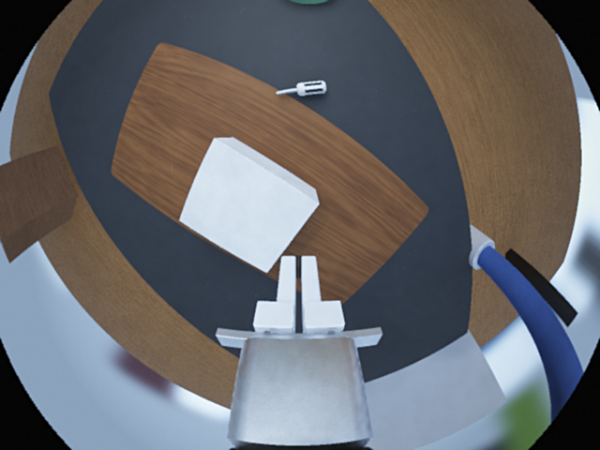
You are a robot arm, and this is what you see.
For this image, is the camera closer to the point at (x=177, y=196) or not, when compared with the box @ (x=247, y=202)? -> no
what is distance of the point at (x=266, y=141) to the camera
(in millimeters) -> 283 mm
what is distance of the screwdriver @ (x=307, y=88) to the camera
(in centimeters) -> 23.3 cm
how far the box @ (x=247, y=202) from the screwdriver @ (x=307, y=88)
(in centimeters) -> 18.0 cm
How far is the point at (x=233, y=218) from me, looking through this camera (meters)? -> 0.256 m
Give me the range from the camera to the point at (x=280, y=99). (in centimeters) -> 25.6 cm
